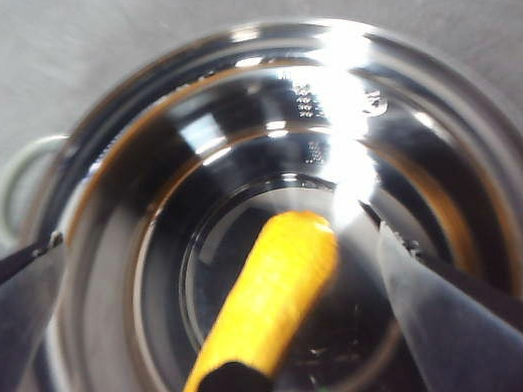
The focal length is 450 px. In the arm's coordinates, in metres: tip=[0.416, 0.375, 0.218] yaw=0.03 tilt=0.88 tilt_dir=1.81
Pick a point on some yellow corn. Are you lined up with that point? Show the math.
Yellow corn: at (270, 300)
Going straight down, the gripper lands at: (274, 306)
Offset right in the picture: about -0.002 m
Offset up in the picture: about 0.002 m
Picture right, in the arm's axes = (cos(yaw), sin(yaw)) = (cos(0.03), sin(0.03)) = (1.000, 0.030)
Picture up, in the arm's axes = (-sin(yaw), cos(yaw)) = (-0.030, 1.000)
Move = offset right * picture right + offset up * picture up = -0.002 * (1.000, 0.030) + 0.002 * (-0.030, 1.000) = (-0.002, 0.002) m
Target = tip + move = (0.416, 0.375) + (-0.002, 0.002) = (0.414, 0.377) m
Length of the move = sqrt((-0.002)^2 + 0.002^2) = 0.003 m
Lined up (within 0.02 m)? 0.003 < 0.02, so yes
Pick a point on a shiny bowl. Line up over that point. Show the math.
Shiny bowl: at (98, 149)
Going straight down, the gripper lands at: (274, 306)
Offset right in the picture: about -0.085 m
Offset up in the picture: about 0.075 m
Picture right, in the arm's axes = (cos(yaw), sin(yaw)) = (cos(0.03), sin(0.03)) = (1.000, 0.030)
Picture up, in the arm's axes = (-sin(yaw), cos(yaw)) = (-0.030, 1.000)
Move = offset right * picture right + offset up * picture up = -0.085 * (1.000, 0.030) + 0.075 * (-0.030, 1.000) = (-0.087, 0.072) m
Target = tip + move = (0.416, 0.375) + (-0.087, 0.072) = (0.329, 0.447) m
Length of the move = sqrt((-0.087)^2 + 0.072^2) = 0.113 m
Lined up before moving (within 0.02 m)? 0.113 >= 0.02, so no
